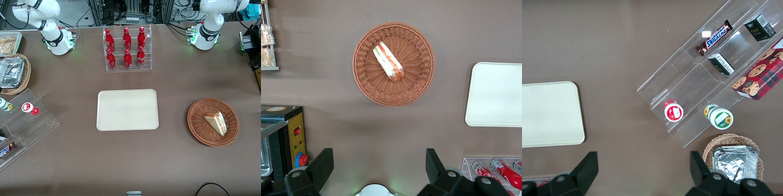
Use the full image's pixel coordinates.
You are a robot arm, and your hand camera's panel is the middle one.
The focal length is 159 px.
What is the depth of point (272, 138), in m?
0.525
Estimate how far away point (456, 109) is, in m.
0.661
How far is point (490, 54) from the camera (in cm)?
61.2
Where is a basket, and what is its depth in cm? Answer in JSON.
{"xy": [363, 81], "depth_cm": 59.0}
